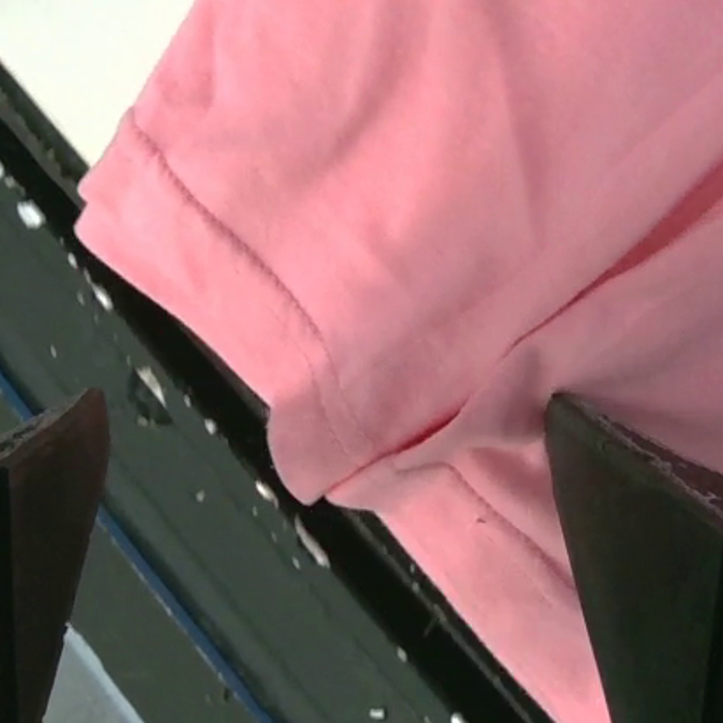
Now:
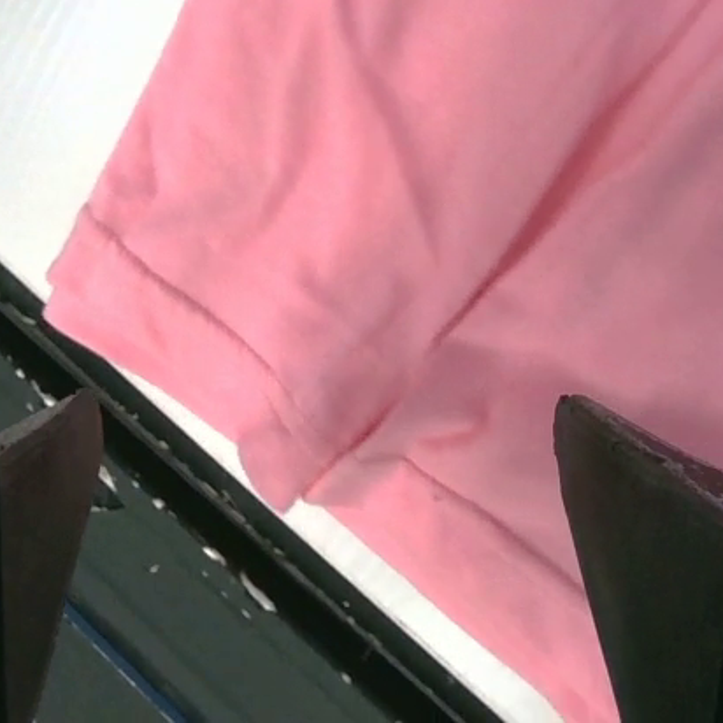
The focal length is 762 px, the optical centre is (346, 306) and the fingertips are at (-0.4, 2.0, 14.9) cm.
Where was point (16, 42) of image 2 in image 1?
out of view
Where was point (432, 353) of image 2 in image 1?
[510, 353]
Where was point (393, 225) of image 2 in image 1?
[490, 186]
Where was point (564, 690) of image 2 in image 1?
out of view
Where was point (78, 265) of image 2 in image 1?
[113, 179]
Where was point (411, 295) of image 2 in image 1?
[498, 280]
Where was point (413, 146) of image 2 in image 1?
[532, 88]
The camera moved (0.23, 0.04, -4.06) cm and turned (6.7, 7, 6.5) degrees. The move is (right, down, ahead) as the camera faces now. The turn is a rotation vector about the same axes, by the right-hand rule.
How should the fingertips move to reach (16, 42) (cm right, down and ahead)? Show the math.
Match in image 1: out of view, so can't triangulate
Estimated depth ≈ 22.3 cm
Right of the camera ≈ -9.8 cm
Down from the camera ≈ -7.8 cm
Offset = (right, down, depth) - fingertips = (-9.8, -7.8, 22.3) - (-0.4, 2.0, 14.9) = (-9.4, -9.8, 7.4) cm
Is that point where the fingertips would close? no
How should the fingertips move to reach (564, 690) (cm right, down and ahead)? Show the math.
Match in image 1: out of view, so can't triangulate
Estimated depth ≈ 20.0 cm
Right of the camera = (x - centre x) * depth / focal length = (564 - 346) * 20.0 / 762 = 5.7 cm
Down from the camera = (y - centre y) * depth / focal length = (690 - 306) * 20.0 / 762 = 10.1 cm
Offset = (right, down, depth) - fingertips = (5.7, 10.1, 20.0) - (-0.4, 2.0, 14.9) = (6.1, 8.1, 5.1) cm
Is that point where the fingertips would close? no
